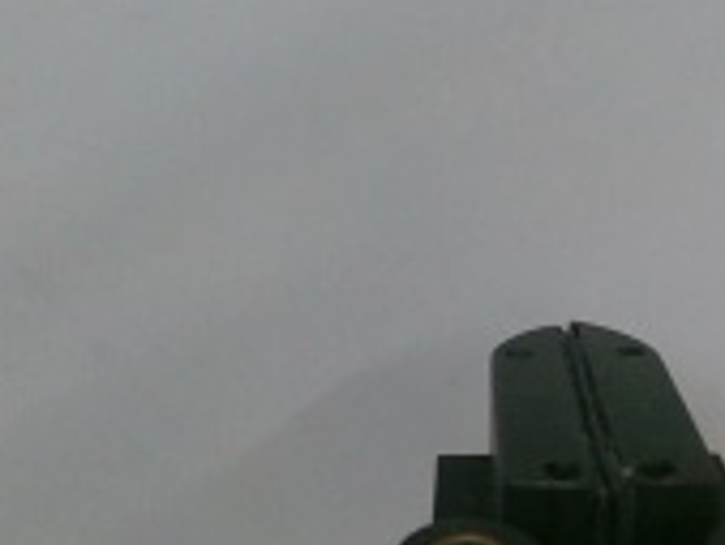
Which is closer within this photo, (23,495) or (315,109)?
(23,495)

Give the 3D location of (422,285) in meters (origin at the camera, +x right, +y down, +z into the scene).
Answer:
(0.009, 0.002, 0.133)

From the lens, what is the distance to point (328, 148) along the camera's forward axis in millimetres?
148

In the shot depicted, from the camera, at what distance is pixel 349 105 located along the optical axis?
5.96 inches

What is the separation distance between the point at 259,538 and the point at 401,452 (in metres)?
0.021

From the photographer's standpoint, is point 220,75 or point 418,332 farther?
point 220,75

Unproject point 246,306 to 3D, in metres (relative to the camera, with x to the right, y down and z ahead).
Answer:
(-0.016, 0.005, 0.135)

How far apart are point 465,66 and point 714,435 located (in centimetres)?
7.2

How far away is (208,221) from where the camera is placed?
5.65 inches

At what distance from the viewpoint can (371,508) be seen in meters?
0.117

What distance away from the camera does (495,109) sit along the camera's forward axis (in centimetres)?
14.7

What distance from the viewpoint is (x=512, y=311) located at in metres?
0.129

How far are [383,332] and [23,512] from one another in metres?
0.052

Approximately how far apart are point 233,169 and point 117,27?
1.49 inches

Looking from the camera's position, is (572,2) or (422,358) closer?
(422,358)

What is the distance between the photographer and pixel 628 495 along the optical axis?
0.223 ft

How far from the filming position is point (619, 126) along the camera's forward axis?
142 millimetres

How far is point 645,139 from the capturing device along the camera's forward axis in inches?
5.53

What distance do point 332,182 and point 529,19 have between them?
4.4cm

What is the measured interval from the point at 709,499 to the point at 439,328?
63 mm

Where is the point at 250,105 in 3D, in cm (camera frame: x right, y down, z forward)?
(-1.7, -2.6, 15.4)
